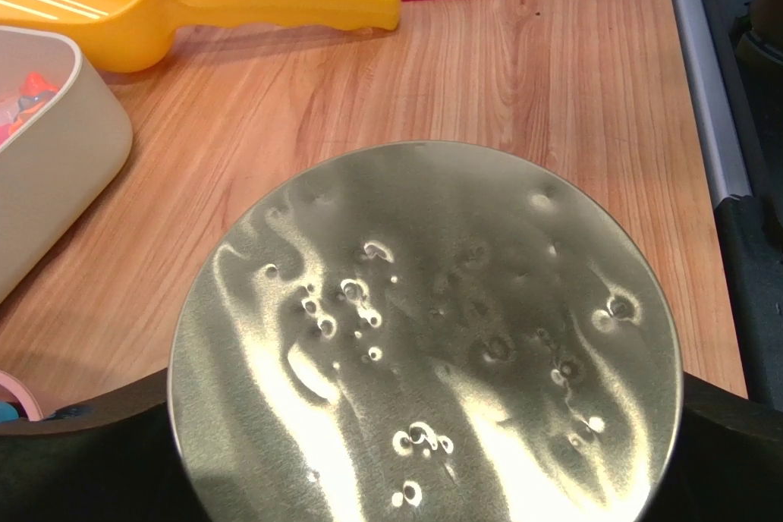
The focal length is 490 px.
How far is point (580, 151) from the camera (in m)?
0.194
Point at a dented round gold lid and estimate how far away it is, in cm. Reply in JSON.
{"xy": [426, 370], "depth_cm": 7.3}
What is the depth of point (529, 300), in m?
0.077
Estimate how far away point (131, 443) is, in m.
0.071
